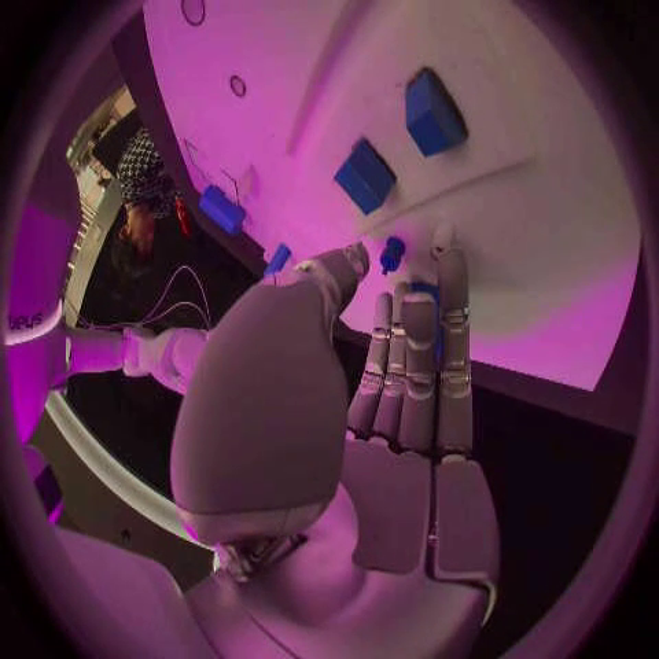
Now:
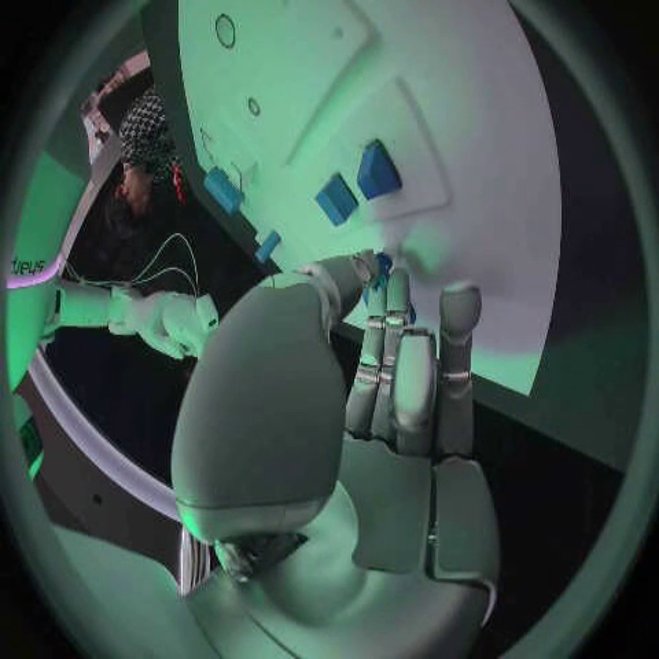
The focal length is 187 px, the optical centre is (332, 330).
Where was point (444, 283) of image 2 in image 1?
[512, 272]
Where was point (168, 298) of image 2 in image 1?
[178, 335]
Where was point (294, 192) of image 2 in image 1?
[302, 188]
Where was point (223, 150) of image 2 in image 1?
[212, 159]
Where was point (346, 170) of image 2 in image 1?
[377, 130]
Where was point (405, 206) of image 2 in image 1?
[469, 168]
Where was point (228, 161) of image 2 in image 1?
[219, 171]
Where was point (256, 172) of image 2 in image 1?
[253, 176]
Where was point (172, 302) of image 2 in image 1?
[182, 338]
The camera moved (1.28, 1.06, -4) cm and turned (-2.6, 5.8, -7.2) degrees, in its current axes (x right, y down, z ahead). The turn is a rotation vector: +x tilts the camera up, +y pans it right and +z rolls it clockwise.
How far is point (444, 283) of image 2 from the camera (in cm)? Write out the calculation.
In image 1: (512, 272)
Lens distortion: too large to triangulate
Depth: about 12.2 cm
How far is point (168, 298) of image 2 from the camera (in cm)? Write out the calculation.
In image 1: (178, 335)
Lens distortion: too large to triangulate
Depth: about 30.7 cm
